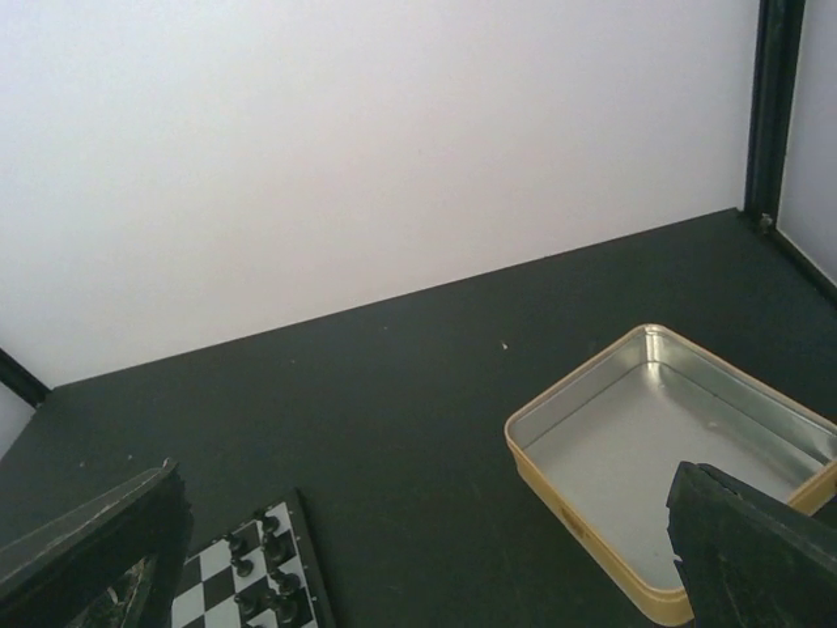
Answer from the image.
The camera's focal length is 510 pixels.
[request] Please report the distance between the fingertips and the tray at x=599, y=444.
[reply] 411 mm
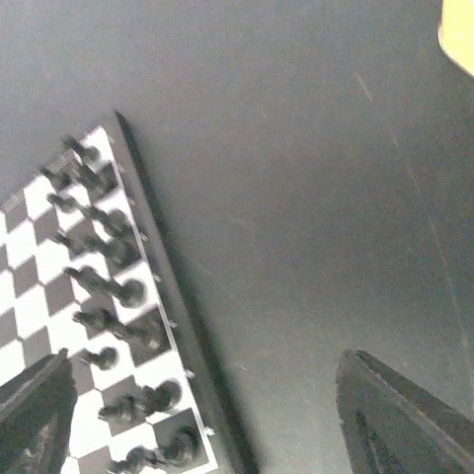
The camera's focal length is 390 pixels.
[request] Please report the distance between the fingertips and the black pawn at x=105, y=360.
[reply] 168 mm
